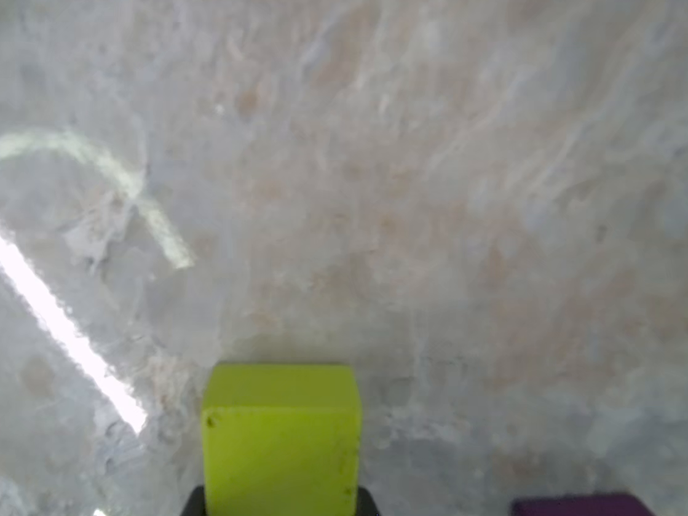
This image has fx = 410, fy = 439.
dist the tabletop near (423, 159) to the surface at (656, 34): 0.04 metres.
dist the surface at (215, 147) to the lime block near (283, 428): 0.05 metres.
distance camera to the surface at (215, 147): 0.08 metres.
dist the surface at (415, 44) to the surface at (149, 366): 0.08 metres.
